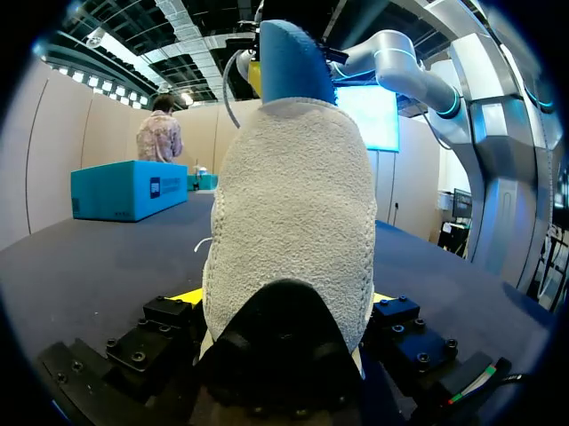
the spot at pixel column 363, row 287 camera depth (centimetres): 7.2
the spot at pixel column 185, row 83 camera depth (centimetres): 348.8
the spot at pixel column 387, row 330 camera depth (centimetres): 6.4
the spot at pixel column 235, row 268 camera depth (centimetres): 7.3
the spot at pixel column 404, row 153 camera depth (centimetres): 200.8
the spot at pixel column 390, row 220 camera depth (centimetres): 222.7
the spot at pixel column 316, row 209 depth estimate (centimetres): 7.6
